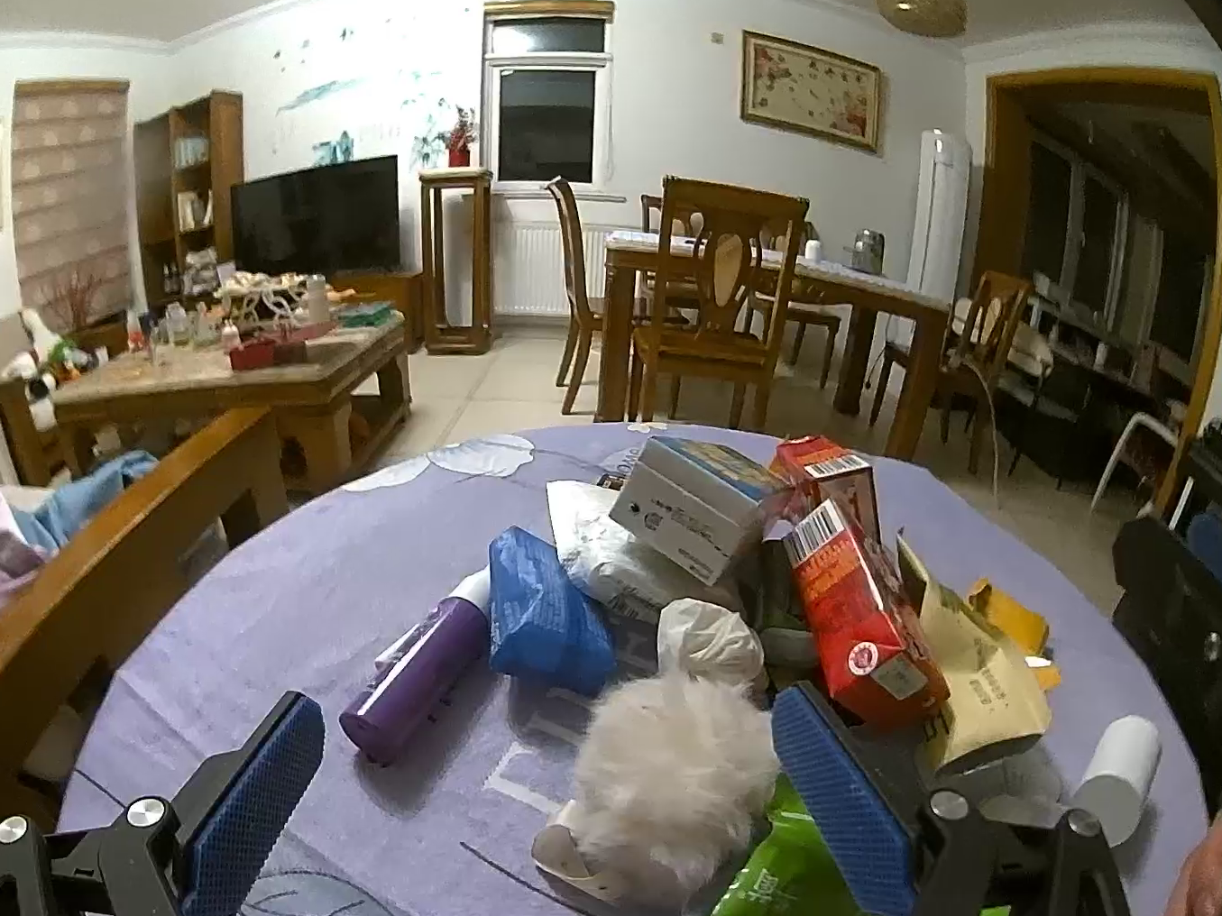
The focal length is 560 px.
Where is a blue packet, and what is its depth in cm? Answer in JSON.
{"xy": [548, 613], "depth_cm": 21.1}
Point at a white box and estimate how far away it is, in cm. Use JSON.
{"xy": [697, 505], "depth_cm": 20.9}
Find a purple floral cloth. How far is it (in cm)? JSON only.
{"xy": [309, 568], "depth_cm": 28.7}
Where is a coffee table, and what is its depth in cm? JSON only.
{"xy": [228, 379], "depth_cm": 147.2}
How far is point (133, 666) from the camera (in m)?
0.200
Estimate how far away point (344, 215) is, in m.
2.796
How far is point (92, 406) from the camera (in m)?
1.539
